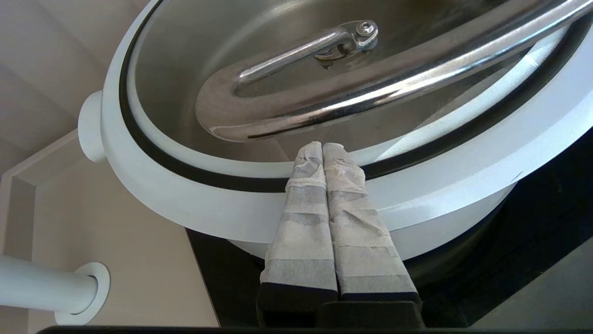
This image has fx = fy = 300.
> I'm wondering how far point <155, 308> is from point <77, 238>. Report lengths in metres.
0.138 m
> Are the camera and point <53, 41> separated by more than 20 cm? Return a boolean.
true
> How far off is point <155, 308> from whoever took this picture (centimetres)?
24.1 cm
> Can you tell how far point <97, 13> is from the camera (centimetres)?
33.4 cm
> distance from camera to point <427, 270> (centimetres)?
20.1 cm
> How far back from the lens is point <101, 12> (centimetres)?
33.6 cm
